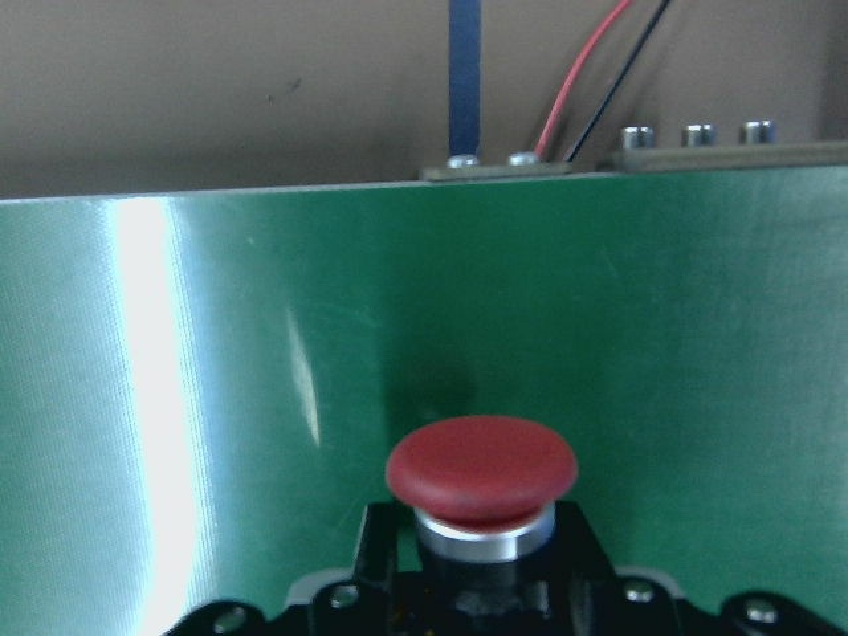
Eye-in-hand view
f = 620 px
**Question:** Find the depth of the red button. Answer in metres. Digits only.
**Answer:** 0.130

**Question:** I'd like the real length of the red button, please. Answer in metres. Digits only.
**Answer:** 0.041

